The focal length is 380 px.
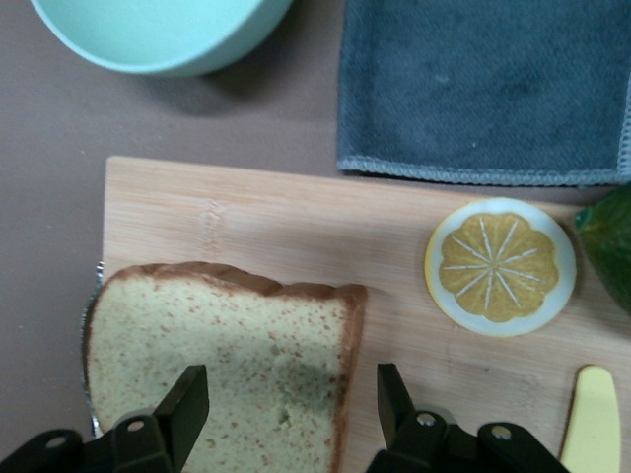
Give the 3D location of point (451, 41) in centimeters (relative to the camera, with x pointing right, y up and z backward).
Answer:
(5.8, 8.5, -16.5)

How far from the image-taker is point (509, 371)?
0.163 m

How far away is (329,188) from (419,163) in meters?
0.042

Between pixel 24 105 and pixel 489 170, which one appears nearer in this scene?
pixel 489 170

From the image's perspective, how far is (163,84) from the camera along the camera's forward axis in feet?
0.693

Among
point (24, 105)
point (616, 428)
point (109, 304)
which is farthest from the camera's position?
point (24, 105)

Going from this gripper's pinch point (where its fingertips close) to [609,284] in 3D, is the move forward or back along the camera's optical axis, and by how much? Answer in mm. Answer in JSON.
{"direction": "back", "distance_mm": 44}

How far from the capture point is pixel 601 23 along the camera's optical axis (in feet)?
0.491

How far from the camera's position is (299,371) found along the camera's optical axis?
17.2 cm

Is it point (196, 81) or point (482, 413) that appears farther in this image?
point (196, 81)

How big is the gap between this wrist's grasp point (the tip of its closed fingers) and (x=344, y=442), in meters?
0.048

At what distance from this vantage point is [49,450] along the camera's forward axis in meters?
0.097

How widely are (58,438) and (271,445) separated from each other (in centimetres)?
10.3

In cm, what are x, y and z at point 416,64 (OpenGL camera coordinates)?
(4.4, 7.8, -17.0)

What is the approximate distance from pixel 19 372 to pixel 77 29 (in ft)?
0.747

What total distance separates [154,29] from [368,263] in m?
0.158

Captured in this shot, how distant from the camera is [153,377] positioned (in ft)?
0.639

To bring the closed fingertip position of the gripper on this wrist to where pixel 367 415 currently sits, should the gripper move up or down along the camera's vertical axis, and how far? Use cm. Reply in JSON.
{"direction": "down", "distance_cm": 2.6}

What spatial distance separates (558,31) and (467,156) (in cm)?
5.9

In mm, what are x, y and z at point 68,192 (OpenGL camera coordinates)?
(-155, 28, -235)

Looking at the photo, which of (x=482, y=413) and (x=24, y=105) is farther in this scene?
(x=24, y=105)

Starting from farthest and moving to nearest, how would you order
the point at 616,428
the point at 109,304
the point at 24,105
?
the point at 24,105, the point at 109,304, the point at 616,428

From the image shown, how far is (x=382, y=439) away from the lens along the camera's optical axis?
183mm

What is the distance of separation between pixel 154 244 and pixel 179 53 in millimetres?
100

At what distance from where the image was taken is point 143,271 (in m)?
0.193

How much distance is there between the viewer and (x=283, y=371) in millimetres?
174

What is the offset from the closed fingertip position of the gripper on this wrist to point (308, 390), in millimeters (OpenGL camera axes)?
(6, -9, -8)
